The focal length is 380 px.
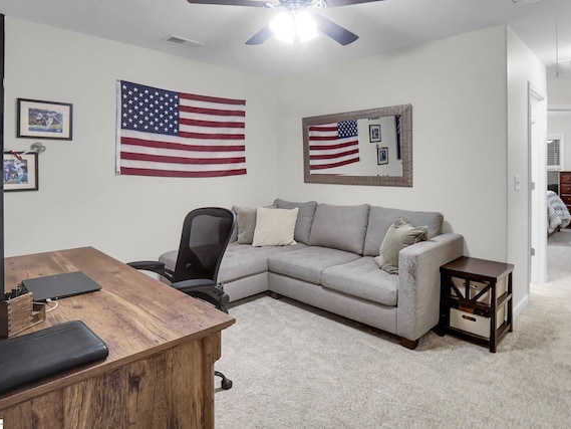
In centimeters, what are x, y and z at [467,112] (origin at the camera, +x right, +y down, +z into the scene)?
(157, -88, 324)

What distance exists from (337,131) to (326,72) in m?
0.69

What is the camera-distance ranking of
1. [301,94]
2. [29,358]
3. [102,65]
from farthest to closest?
[301,94]
[102,65]
[29,358]

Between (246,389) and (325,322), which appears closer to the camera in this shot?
(246,389)

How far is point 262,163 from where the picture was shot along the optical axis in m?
4.81

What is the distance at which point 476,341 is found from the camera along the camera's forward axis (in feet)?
8.94

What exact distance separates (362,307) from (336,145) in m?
2.02

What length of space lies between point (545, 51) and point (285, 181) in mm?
3058

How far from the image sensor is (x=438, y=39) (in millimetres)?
3372

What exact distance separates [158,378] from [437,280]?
2326mm

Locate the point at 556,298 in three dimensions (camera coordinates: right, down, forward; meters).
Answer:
(2.66, 0.83, 3.68)

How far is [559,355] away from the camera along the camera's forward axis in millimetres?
2549

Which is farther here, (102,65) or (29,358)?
(102,65)

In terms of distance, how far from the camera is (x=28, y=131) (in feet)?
10.0

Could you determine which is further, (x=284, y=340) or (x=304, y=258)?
(x=304, y=258)

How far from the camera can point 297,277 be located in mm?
3457

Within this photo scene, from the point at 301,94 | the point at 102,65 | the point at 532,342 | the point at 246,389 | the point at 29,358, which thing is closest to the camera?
the point at 29,358

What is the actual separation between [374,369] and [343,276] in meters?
0.79

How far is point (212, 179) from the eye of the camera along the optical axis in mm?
4319

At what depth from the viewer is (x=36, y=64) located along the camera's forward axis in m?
3.08

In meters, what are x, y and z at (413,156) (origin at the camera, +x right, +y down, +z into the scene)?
(1.24, -0.56, 3.65)

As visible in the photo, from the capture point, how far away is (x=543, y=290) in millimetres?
3936

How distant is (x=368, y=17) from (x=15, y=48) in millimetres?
2729
